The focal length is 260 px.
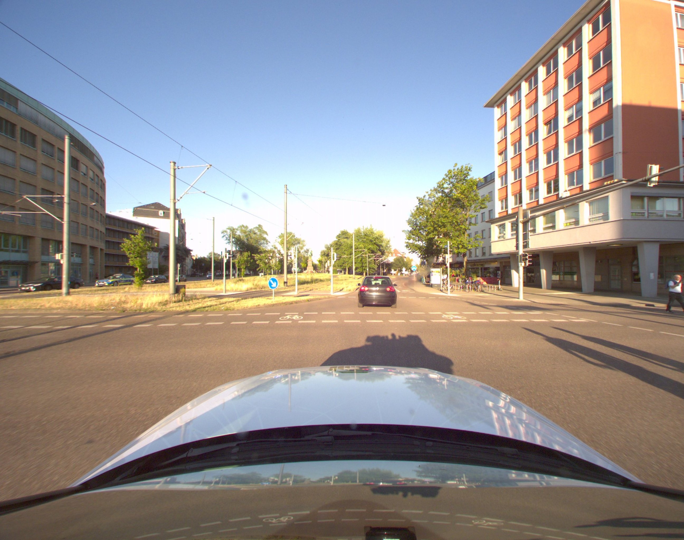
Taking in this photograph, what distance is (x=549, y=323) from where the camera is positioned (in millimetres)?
7958

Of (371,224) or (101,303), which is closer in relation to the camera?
(101,303)

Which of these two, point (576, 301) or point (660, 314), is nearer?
point (660, 314)

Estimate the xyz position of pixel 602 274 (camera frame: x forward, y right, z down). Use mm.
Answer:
(25323, 25262, 570)

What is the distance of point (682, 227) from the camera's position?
60.4ft

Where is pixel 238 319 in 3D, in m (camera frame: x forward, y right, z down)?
(8.31, -3.50, 1.63)

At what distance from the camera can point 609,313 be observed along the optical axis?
34.1ft

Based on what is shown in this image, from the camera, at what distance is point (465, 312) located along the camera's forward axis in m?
10.3

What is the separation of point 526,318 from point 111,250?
88357 mm

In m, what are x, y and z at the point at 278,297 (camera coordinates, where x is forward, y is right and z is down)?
(15.02, -3.98, 1.69)

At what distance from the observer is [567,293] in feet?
72.2

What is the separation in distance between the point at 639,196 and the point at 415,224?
25.7 meters

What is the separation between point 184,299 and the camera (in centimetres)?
1357

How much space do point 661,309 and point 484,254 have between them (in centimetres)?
3298

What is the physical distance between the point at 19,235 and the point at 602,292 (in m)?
67.0

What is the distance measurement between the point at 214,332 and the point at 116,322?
3981mm

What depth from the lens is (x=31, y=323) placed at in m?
7.76

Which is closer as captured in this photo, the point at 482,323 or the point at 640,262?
the point at 482,323

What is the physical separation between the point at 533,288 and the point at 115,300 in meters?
34.8

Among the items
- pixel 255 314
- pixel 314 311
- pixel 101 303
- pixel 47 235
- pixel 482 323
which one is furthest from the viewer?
pixel 47 235

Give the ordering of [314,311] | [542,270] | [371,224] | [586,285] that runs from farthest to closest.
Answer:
[371,224], [542,270], [586,285], [314,311]

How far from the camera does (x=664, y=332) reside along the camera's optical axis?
6781 millimetres

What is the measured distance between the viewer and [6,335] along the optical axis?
21.2ft
